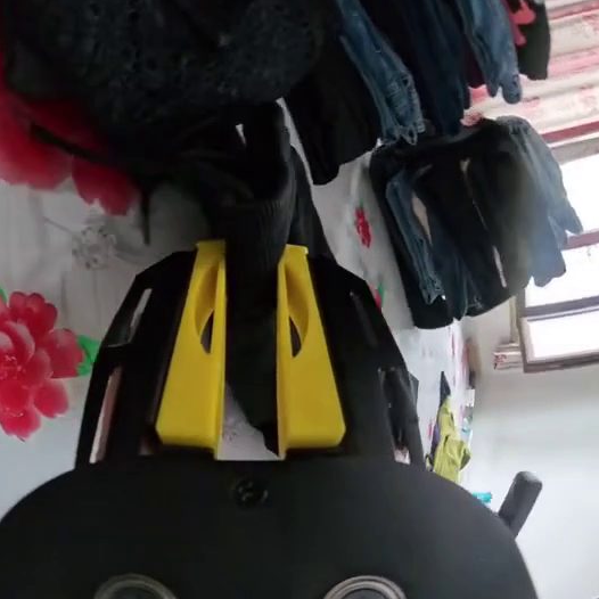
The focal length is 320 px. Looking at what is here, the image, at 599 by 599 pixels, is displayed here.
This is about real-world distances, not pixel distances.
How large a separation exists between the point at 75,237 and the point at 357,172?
0.583 meters

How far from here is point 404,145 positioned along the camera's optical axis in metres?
0.615

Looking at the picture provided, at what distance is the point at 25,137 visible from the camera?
0.442 ft

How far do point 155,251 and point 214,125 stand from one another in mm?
109

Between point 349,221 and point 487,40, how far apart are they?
1.307 ft

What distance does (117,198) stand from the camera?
196mm

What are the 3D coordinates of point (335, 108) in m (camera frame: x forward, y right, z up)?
(0.425, 0.061, 0.283)

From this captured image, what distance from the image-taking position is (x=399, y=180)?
652 mm

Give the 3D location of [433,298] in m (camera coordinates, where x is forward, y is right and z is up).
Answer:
(0.822, 0.356, -0.007)

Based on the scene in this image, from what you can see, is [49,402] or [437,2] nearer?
[49,402]

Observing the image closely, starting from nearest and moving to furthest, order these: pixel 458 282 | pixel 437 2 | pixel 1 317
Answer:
1. pixel 1 317
2. pixel 437 2
3. pixel 458 282

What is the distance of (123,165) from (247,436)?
0.265 meters

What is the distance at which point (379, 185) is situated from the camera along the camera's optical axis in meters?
0.695

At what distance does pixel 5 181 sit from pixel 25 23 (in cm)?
9.5

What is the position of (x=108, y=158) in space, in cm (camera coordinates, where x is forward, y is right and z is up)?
(18.2, -13.3, 9.5)

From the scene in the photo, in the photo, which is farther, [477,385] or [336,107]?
[477,385]

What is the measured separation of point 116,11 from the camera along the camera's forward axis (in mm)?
102

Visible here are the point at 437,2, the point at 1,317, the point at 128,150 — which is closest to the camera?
the point at 1,317

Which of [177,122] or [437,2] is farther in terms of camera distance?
[437,2]

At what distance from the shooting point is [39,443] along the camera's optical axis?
14.3 centimetres

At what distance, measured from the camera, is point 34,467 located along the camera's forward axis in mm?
137

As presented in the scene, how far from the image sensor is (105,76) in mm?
120

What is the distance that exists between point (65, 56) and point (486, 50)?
0.578 meters
